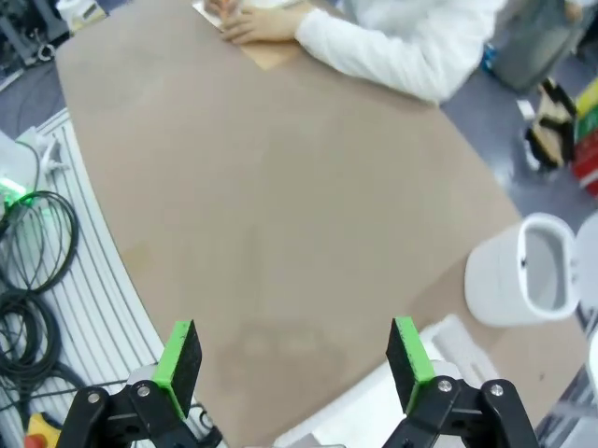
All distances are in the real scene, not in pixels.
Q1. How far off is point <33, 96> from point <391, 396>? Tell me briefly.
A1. approx 234.6cm

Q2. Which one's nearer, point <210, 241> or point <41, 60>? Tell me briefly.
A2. Going with point <210, 241>.

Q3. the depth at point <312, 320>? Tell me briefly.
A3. Maybe 44.8cm.

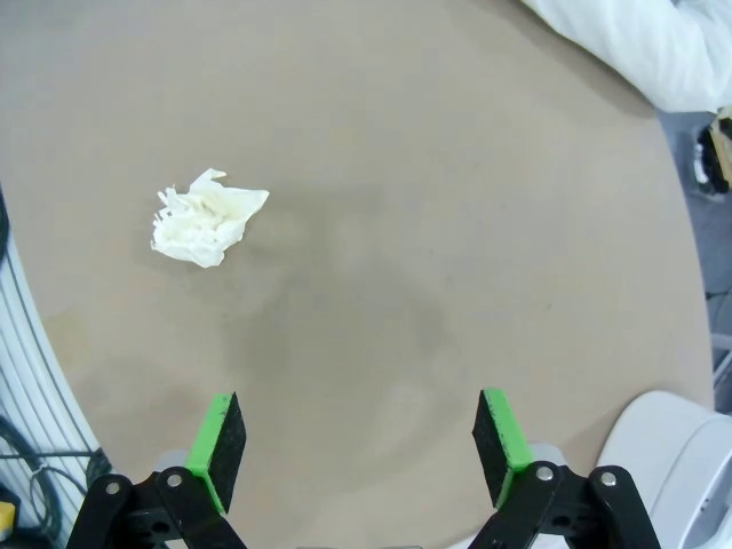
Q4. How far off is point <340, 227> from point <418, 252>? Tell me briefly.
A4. approx 5.9cm

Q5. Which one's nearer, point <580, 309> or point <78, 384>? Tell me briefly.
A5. Going with point <78, 384>.

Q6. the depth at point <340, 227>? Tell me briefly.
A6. Maybe 29.1cm.

